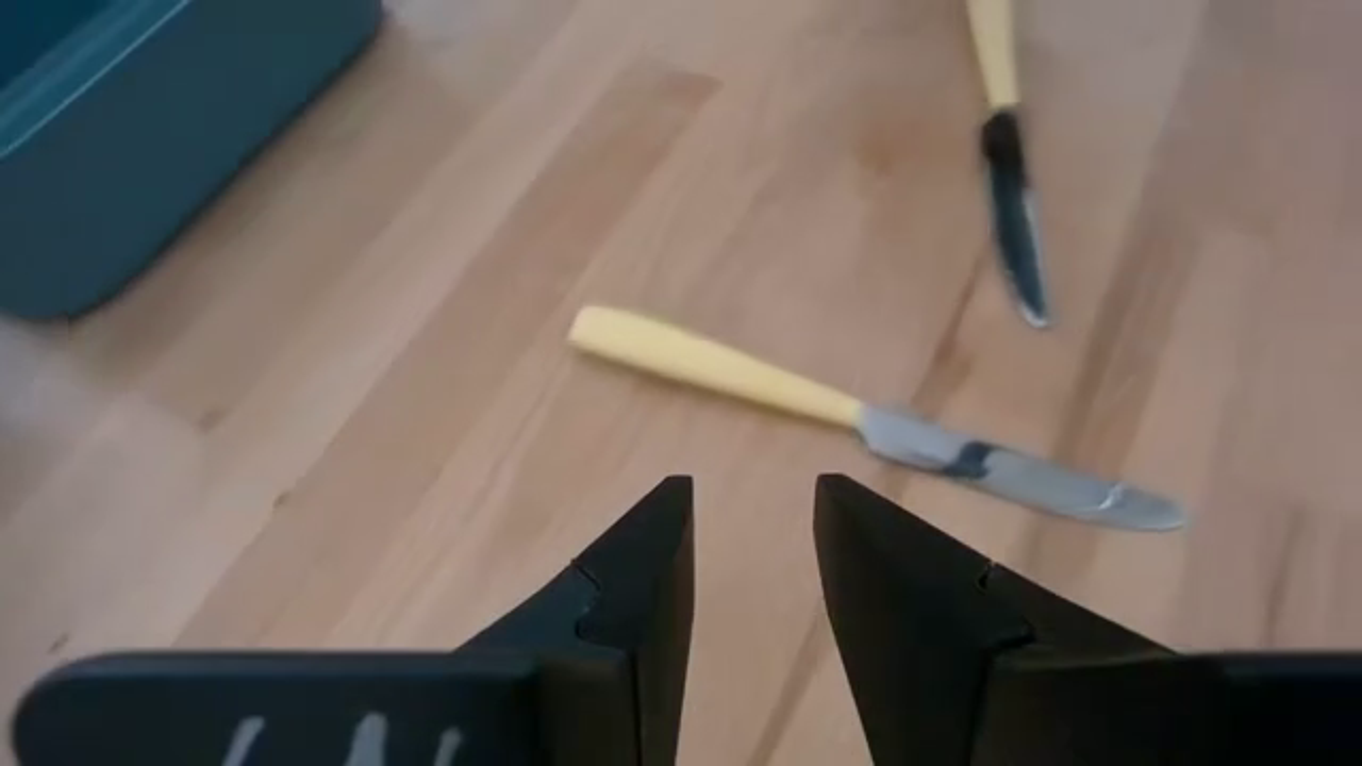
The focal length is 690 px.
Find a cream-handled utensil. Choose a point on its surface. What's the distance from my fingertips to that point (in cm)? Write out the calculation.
Where the fingertips would meet: pixel (750, 510), depth ≈ 11.0 cm
Cream-handled utensil: pixel (622, 337), depth ≈ 26.2 cm
Forward = object depth - fingertip depth = 26.2 - 11.0 = 15.2 cm
Right of the fingertips ≈ -3.5 cm
Down from the fingertips ≈ -3.9 cm
Total distance = √(forward² + right² + down²) = √(15.2² + (-3.5)² + (-3.9)²) = 16.1 cm
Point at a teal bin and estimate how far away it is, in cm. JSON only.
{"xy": [154, 86], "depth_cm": 26.6}
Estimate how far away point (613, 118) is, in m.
0.319
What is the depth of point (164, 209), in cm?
29.6
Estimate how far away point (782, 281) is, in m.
0.272
